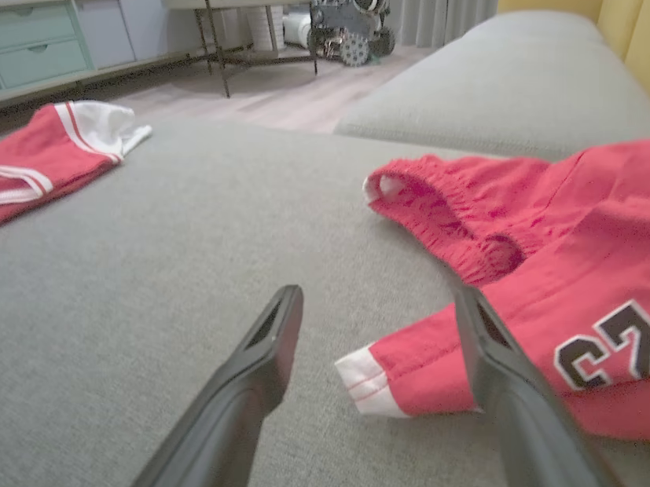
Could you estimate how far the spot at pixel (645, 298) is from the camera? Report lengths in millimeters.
It's 120 mm away.
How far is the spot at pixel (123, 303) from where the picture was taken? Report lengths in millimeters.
Estimated at 247 mm.
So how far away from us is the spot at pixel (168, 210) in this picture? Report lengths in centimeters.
Its depth is about 33.1 cm.
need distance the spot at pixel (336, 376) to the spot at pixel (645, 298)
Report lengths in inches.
My estimate is 5.2 in.
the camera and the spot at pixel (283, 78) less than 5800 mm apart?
Yep.
